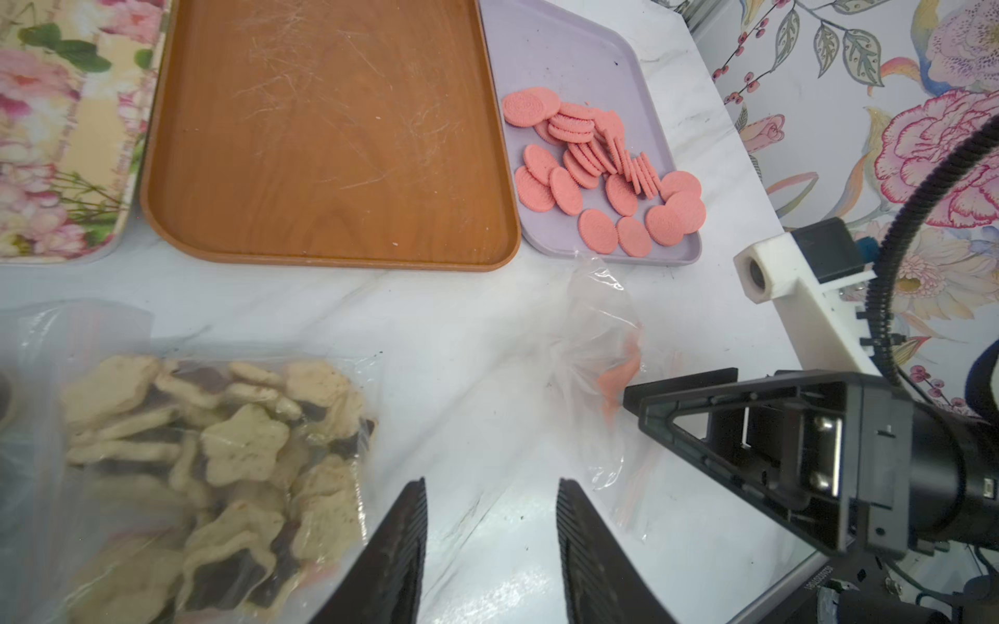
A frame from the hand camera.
How much should the claw move across and up or down to aim at the brown tray located at (328, 152)?
1. 11.3 centimeters to the left; 6.6 centimeters up
2. 11.3 centimeters to the right; 6.6 centimeters up
3. 11.3 centimeters to the right; 6.6 centimeters down
4. 11.3 centimeters to the left; 6.6 centimeters down
-> 1. 11.3 centimeters to the left; 6.6 centimeters up
gripper pushed 60 centimeters where it points... still short of the lilac tray located at (549, 48)?
1. Yes
2. No
-> 2. No
Must the jaws be moved left so they line up with the yellow floral tray located at (81, 50)?
1. No
2. Yes
-> 2. Yes
What lateral and vertical jog brings the TCP onto the line toward the lilac tray located at (549, 48)?
1. 6.1 centimeters to the left; 15.0 centimeters up
2. 6.1 centimeters to the left; 15.0 centimeters down
3. 6.1 centimeters to the right; 15.0 centimeters down
4. 6.1 centimeters to the right; 15.0 centimeters up
-> 4. 6.1 centimeters to the right; 15.0 centimeters up
Along the approach axis only, how far from the fingertips to the brown tray located at (328, 152)?
1. 19.3 centimeters
2. 12.3 centimeters
-> 1. 19.3 centimeters
Along the direction of approach, how far does the yellow floral tray located at (81, 50) lie ahead of the tips?
1. 17.1 centimeters
2. 9.0 centimeters
-> 1. 17.1 centimeters
